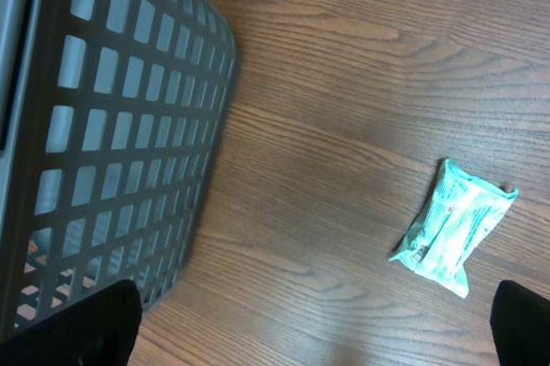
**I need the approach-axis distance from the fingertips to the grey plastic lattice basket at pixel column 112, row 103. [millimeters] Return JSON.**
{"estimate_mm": 136}

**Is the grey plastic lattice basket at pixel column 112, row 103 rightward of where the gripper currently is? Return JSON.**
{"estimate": false}

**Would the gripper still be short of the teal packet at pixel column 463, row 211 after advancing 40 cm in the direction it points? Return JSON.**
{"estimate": false}

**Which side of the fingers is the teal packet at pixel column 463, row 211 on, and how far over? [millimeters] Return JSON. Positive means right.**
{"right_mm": 157}

